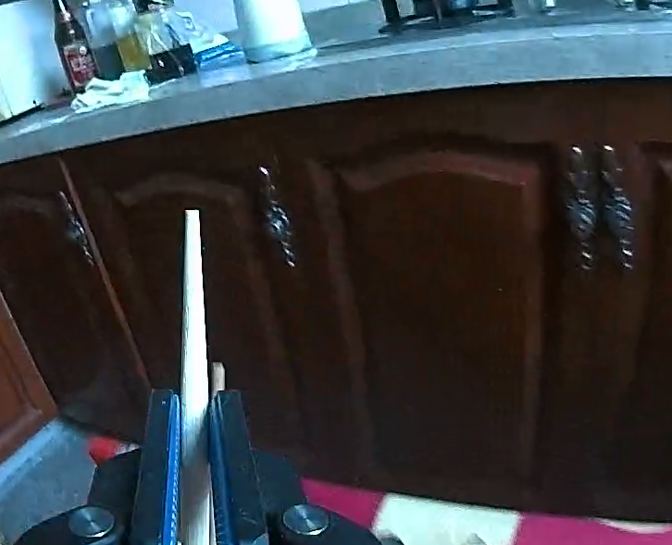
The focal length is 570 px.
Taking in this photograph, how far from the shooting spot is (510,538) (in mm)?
326

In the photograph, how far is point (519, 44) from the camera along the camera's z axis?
53.0 centimetres

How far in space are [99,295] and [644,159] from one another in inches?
35.84

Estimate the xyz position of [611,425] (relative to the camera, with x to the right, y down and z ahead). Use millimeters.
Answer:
(405, 209, 730)

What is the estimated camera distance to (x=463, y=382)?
0.796 m

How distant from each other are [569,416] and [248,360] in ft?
1.711

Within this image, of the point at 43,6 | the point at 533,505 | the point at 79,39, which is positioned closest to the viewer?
the point at 533,505

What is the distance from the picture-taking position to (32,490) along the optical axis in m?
1.159

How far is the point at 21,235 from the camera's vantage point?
39.49 inches

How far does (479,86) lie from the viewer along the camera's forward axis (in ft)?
1.918

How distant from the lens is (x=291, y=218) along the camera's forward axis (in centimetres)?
76.4

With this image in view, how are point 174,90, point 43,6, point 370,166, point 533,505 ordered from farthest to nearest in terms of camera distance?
1. point 43,6
2. point 533,505
3. point 174,90
4. point 370,166

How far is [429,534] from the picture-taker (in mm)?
344

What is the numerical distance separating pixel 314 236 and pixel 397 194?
0.447 ft

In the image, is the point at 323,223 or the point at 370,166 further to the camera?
the point at 323,223

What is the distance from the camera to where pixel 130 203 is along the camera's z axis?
854 millimetres

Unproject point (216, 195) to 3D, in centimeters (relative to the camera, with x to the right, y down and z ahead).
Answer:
(-16.7, -10.8, 78.8)

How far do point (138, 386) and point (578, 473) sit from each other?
845 mm

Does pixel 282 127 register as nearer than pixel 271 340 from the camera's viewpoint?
Yes

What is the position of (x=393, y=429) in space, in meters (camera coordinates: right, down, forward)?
(0.100, 0.248, 0.893)

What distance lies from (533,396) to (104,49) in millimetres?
1035

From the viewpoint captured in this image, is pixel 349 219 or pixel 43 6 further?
pixel 43 6

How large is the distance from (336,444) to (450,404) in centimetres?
23.9
